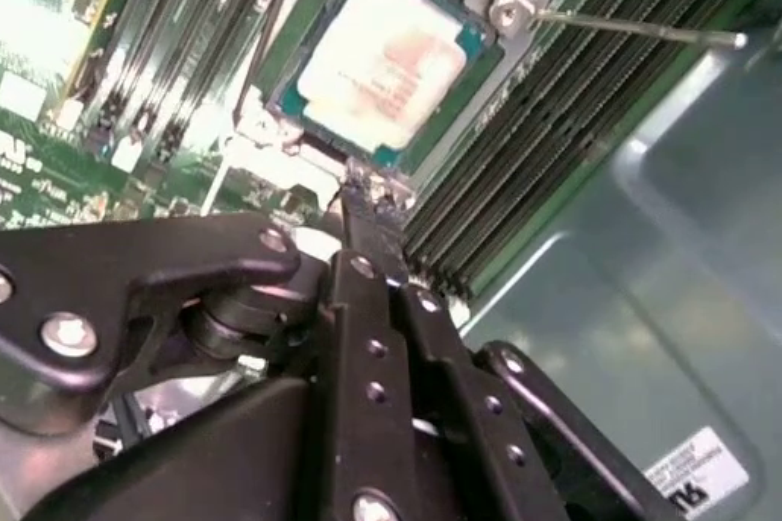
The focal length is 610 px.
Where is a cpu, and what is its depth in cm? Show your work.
Location: (384, 56)
Edge pixels: (335, 134), (428, 1)
Size in pixels = sqrt((428 - 335)**2 + (134 - 1)**2) = 162 px
True size ~ 4.9 cm
Distance = focal length * true size / size in pixels = 610 * 4.9 / 162 = 18.5 cm
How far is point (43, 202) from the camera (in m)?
0.217
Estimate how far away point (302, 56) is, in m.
0.189
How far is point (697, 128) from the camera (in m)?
0.195
